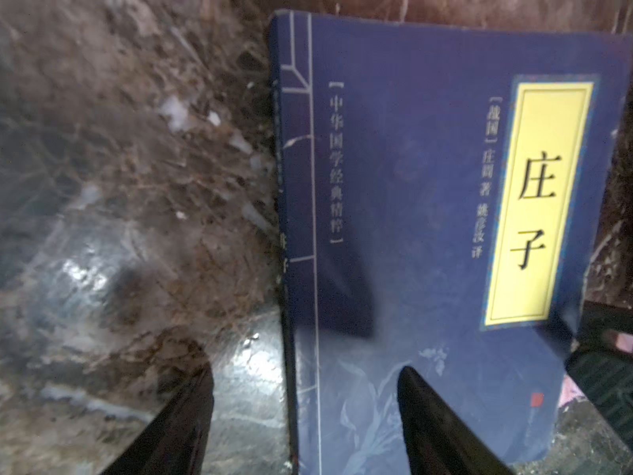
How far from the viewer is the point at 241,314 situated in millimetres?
98

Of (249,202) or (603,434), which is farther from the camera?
(603,434)

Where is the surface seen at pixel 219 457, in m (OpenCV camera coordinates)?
(-0.039, 0.082, 0.107)

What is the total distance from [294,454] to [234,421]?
31 mm

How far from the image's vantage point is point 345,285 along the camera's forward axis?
102 millimetres

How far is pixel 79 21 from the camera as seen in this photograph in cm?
6.2

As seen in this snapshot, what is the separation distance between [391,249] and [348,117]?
1.87 inches

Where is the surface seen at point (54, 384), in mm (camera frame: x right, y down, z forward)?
(-79, 42, 77)

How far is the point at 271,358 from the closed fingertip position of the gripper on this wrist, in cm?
1.7

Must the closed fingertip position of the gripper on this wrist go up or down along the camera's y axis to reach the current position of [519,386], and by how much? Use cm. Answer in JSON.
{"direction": "down", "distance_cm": 1.9}

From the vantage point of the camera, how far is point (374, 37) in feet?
0.273

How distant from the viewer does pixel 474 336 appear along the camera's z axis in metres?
0.126

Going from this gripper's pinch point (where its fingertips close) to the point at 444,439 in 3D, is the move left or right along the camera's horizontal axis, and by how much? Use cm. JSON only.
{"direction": "right", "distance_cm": 3.7}

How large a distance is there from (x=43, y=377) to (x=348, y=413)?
108 mm

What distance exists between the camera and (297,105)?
8.0cm

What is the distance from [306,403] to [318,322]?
33 millimetres

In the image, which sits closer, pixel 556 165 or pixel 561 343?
pixel 556 165

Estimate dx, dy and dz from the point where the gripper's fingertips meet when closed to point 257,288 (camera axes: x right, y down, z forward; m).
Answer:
(-0.016, -0.031, 0.003)

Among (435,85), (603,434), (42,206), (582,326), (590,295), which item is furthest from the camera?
(603,434)

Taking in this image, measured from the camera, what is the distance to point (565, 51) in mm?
99

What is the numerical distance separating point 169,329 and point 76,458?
0.049 meters

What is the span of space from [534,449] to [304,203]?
0.173 meters

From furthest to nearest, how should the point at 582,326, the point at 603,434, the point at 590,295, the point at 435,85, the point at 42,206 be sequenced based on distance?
the point at 603,434 > the point at 590,295 > the point at 582,326 > the point at 435,85 > the point at 42,206

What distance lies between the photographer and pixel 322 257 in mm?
95

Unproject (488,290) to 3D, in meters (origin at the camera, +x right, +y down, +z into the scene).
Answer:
(0.074, 0.021, 0.120)

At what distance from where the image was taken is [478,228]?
11.1 cm

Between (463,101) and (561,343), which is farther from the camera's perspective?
(561,343)
